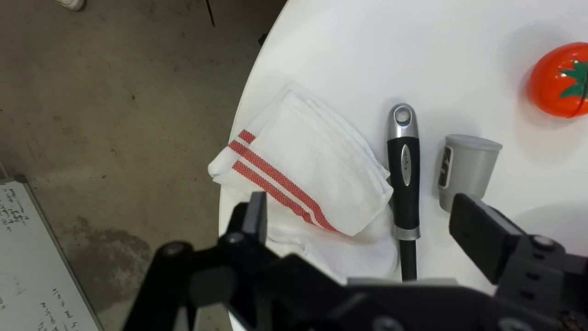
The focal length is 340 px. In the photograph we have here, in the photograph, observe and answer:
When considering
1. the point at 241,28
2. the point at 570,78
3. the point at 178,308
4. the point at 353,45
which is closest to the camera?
the point at 178,308

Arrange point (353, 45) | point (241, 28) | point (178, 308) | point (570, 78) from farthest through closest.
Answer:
point (241, 28) → point (353, 45) → point (570, 78) → point (178, 308)

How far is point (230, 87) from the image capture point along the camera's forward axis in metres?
1.203

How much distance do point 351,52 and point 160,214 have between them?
3.971 ft

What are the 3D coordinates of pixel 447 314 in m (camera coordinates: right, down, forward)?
(0.036, 0.035, 0.080)

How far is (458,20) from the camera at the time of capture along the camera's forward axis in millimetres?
322

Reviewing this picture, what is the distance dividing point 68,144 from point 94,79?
0.295 m

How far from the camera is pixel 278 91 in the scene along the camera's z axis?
14.50 inches

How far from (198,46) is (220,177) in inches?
38.57

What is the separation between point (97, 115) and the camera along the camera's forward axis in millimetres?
1316

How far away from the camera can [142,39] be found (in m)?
1.227

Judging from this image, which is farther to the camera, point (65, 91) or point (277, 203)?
point (65, 91)

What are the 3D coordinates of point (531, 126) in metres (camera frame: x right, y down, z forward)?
(0.230, -0.038, 0.326)

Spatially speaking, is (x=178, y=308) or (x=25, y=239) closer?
(x=178, y=308)

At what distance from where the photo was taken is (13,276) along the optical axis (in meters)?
1.297

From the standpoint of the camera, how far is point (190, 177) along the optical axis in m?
1.302

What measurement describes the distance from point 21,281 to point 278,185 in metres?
1.479

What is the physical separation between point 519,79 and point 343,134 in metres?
0.173

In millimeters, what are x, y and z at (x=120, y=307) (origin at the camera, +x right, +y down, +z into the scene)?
(-751, 617, 1469)

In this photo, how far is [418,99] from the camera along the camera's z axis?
0.341m

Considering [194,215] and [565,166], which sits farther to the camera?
[194,215]

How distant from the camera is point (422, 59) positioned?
0.334 meters

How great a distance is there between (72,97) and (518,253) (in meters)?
1.559
